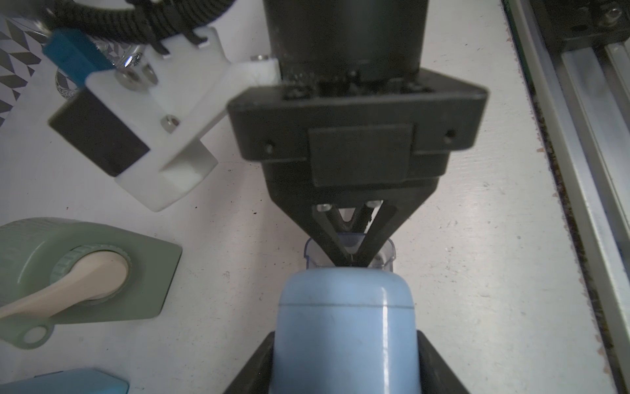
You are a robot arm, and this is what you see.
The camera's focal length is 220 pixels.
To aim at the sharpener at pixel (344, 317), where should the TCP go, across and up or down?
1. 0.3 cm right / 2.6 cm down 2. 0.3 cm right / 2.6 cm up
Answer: 2.
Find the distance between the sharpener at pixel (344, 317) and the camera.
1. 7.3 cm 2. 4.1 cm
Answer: 1.
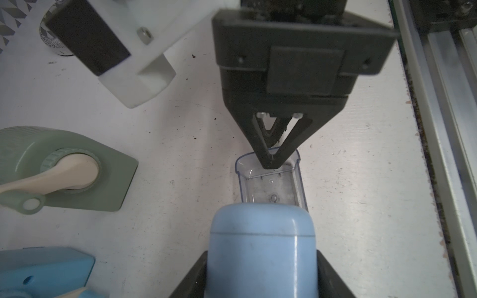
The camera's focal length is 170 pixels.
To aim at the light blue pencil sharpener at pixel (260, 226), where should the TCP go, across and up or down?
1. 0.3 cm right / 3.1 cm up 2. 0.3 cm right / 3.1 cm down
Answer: 1.
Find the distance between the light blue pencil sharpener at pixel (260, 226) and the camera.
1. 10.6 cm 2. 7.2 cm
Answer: 2.
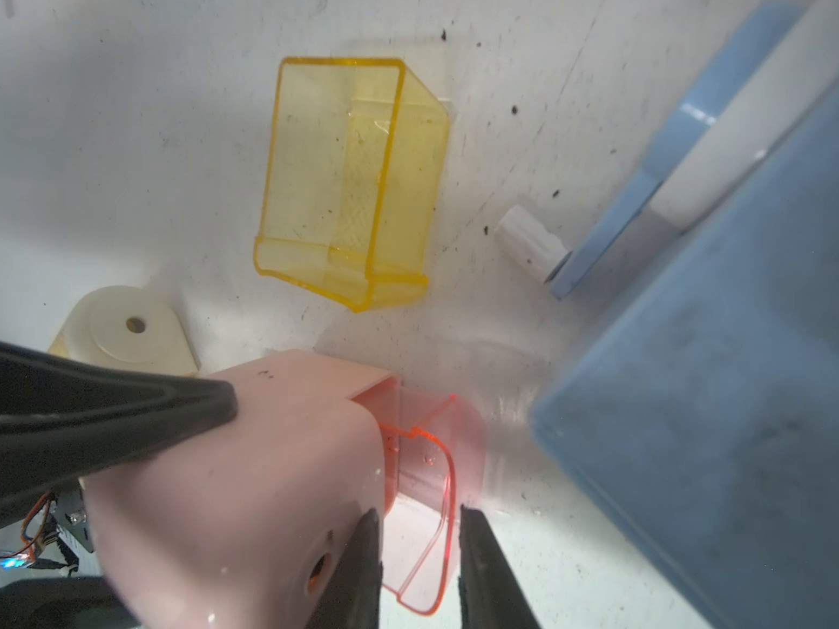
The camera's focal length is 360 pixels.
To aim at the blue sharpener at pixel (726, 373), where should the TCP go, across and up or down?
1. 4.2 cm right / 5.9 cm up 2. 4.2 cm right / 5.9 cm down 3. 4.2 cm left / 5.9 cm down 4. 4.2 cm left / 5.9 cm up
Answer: 1.
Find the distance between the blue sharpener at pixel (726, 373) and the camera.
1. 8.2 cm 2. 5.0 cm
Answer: 2.
